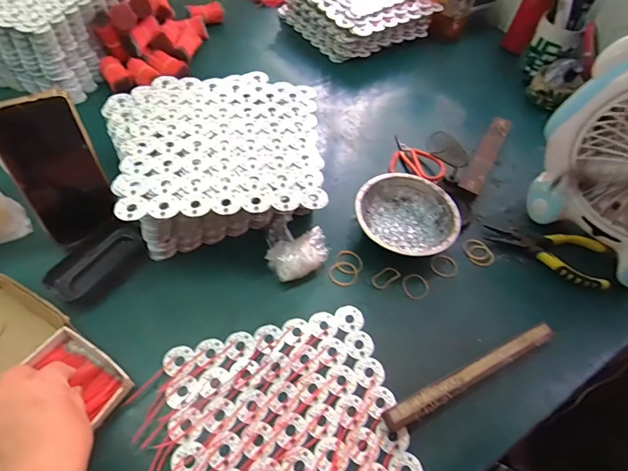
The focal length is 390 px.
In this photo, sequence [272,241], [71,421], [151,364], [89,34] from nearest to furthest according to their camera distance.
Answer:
[71,421] → [151,364] → [272,241] → [89,34]

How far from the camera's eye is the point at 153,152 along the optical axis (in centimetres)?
44.1

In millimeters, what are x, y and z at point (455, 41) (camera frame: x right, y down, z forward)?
(292, -400, 806)

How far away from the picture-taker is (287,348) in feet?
1.352

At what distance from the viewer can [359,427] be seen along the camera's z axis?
0.372 meters

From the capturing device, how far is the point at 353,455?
1.173 feet

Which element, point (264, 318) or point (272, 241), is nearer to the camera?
point (264, 318)

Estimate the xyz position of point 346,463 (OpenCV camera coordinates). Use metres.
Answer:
(0.029, 0.206, 0.352)

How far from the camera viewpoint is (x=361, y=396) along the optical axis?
38.8 centimetres

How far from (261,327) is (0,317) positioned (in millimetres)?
266

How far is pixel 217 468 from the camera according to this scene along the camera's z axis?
1.125 ft

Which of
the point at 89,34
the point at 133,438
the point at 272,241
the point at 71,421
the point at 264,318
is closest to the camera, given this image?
the point at 71,421

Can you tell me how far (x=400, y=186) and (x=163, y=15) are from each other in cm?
53.5

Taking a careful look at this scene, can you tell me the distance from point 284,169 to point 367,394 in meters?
0.255

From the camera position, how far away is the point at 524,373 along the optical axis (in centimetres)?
43.0

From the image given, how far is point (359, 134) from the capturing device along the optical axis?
623 millimetres

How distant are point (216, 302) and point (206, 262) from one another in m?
0.057

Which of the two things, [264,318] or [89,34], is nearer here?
[264,318]

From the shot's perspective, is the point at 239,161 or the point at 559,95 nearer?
the point at 239,161

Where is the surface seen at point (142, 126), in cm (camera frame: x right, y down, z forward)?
(-20.4, -12.9, 46.3)

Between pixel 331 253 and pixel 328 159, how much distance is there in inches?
6.79

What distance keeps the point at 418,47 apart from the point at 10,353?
32.79 inches

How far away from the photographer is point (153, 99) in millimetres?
498
